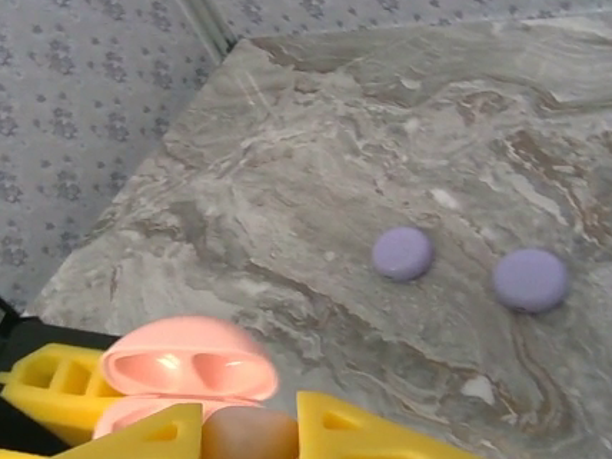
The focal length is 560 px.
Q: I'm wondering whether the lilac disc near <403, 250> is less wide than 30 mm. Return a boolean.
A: False
